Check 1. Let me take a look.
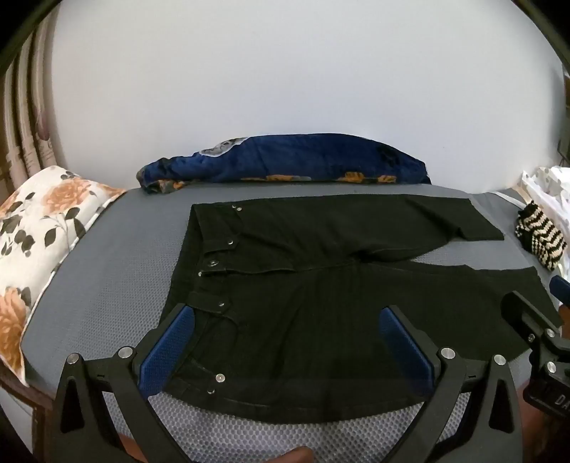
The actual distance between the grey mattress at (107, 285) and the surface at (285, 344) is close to thirty-two centimetres.
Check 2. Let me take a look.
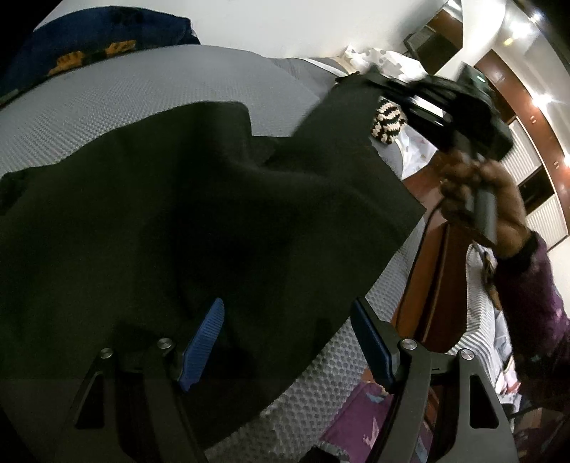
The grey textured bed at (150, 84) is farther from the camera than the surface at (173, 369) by thirteen centimetres.
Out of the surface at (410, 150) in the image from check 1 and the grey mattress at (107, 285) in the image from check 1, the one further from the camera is the surface at (410, 150) in the image from check 1.
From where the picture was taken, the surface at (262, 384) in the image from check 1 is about eighteen centimetres away.
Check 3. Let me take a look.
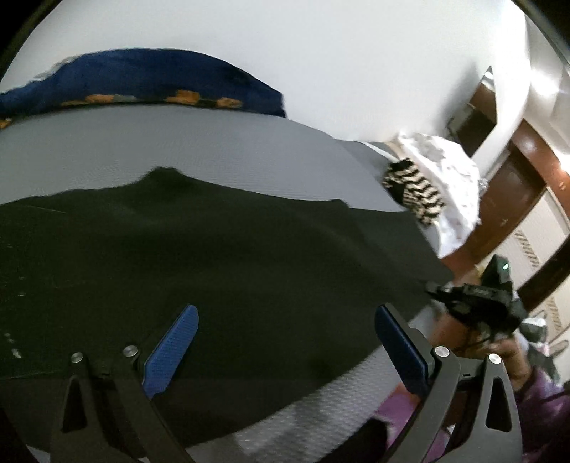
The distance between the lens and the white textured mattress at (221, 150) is thirty centimetres.
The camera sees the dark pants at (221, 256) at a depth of seventeen centimetres.
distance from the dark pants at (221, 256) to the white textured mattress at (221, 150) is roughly twenty centimetres
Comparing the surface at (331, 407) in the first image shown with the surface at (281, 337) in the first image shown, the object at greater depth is the surface at (281, 337) in the first image shown.
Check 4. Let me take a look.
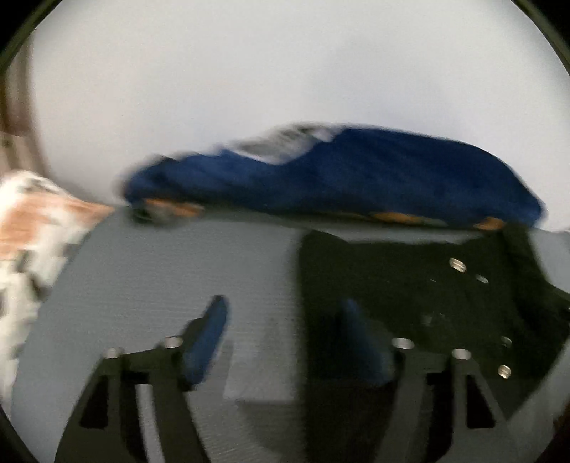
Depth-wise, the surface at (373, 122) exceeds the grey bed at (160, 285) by five centimetres.
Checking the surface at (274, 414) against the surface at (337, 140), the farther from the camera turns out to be the surface at (337, 140).
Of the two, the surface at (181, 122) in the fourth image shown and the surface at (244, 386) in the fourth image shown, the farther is the surface at (181, 122) in the fourth image shown.
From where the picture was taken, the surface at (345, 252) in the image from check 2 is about eighteen centimetres away.
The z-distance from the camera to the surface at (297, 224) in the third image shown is twenty-four centimetres.
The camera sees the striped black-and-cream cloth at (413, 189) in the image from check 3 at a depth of sixty-seven centimetres.
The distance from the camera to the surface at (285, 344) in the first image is twenty-two centimetres.
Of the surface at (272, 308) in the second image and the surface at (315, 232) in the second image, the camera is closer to the surface at (272, 308) in the second image.
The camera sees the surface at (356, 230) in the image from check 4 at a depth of twenty-six centimetres.
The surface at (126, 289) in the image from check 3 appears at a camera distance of twelve centimetres.
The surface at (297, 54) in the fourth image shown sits twenty-one centimetres from the camera.
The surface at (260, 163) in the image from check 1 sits fifty-two centimetres from the camera.
